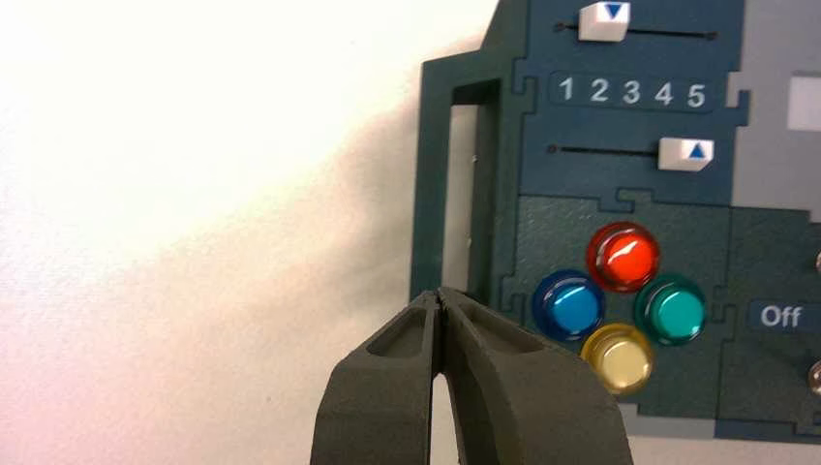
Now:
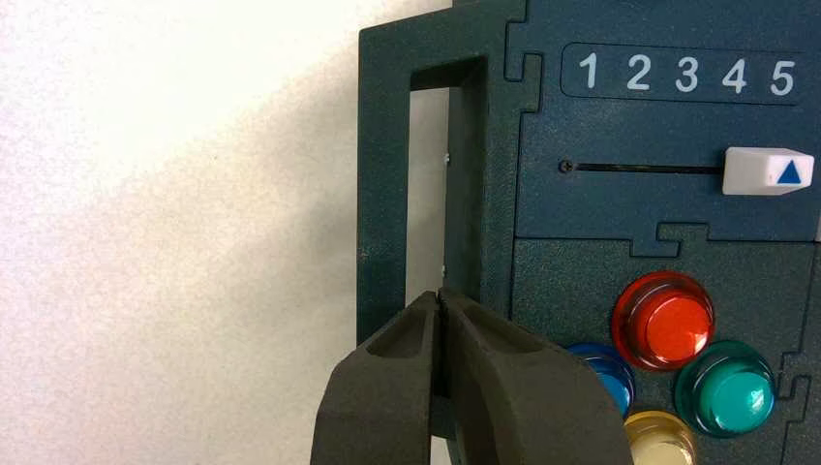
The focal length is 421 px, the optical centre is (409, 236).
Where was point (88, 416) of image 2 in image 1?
[204, 348]
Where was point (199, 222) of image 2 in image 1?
[297, 208]
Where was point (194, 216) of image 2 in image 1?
[294, 204]
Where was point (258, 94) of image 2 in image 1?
[345, 123]
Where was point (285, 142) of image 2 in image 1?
[360, 155]
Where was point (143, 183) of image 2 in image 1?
[263, 180]
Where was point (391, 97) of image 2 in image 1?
[440, 107]
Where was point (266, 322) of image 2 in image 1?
[337, 283]
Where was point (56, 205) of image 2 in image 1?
[204, 193]
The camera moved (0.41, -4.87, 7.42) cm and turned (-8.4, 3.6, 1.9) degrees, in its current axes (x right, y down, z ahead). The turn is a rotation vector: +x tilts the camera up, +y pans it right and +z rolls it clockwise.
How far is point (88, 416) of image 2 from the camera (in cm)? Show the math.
Same point in image 1: (204, 348)
Lens distortion: small
Corrected for the turn = (204, 348) rotated by (8.4, -3.6, -1.9) degrees = (180, 294)
Shift in y = 294 - 416 = -122 px
Pixels from centre = 294 - 236 = 58 px
Depth = (focal length * move down - pixels from centre * move ahead) / shift = (421 * (-4.87) - 58 * 7.42) / (-122) = (-2050.27 - 430.36) / (-122) = -2480.63 / (-122) = 20.3 cm
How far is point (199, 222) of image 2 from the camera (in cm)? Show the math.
Same point in image 1: (297, 208)
Lens distortion: small
Corrected for the turn = (297, 208) rotated by (8.4, -3.6, -1.9) degrees = (264, 148)
Shift in y = 148 - 222 = -74 px
Pixels from centre = 148 - 236 = -88 px
Depth = (focal length * move down - pixels from centre * move ahead) / shift = (421 * (-4.87) - (-88) * 7.42) / (-74) = (-2050.27 - (-652.96)) / (-74) = -1397.31 / (-74) = 18.9 cm
